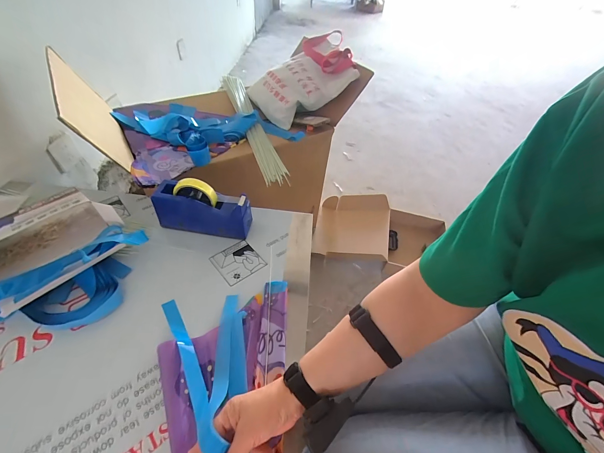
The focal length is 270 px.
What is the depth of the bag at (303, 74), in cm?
93.7
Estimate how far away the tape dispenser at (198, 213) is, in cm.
61.5
